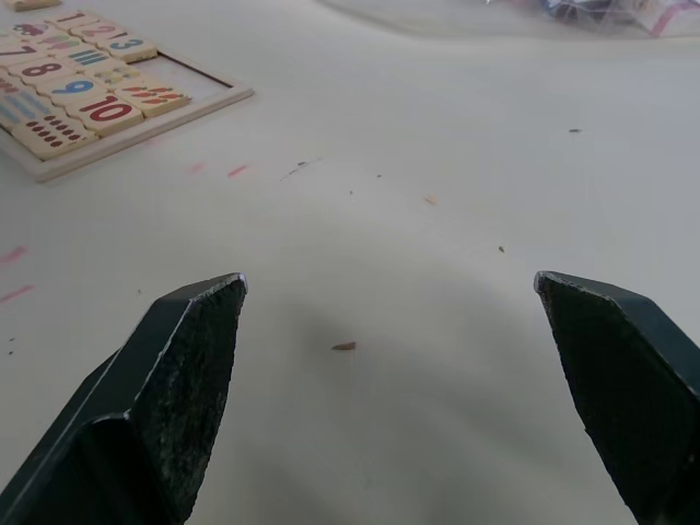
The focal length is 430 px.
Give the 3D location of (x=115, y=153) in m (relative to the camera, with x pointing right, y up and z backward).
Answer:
(-0.115, 0.053, -0.209)

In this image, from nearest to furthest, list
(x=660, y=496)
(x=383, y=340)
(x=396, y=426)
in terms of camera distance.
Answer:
(x=660, y=496)
(x=396, y=426)
(x=383, y=340)

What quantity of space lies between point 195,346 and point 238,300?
2.5cm

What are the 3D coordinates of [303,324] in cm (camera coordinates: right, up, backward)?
(-1.5, -2.1, -14.1)

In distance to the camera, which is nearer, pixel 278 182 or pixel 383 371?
pixel 383 371

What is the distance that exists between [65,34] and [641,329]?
0.380 m

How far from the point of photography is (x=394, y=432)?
11.6 cm

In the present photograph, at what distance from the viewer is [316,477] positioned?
0.106 meters

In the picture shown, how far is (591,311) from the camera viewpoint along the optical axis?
3.13 inches

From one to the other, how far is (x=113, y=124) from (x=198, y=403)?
0.197 m

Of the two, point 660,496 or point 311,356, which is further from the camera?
point 311,356

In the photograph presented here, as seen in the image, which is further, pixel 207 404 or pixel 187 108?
pixel 187 108

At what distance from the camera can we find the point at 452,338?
13.7cm

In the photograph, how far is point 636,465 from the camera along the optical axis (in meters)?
0.068

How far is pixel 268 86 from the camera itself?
10.46 inches

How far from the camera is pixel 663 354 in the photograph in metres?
0.062

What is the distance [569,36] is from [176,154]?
32.9cm

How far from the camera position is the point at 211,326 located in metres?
0.081

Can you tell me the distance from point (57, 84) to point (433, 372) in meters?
0.263

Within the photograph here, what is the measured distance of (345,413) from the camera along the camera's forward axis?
120 millimetres

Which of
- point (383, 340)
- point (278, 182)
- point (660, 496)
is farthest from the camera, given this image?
point (278, 182)

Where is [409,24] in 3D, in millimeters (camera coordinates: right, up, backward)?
(48, 191, -343)
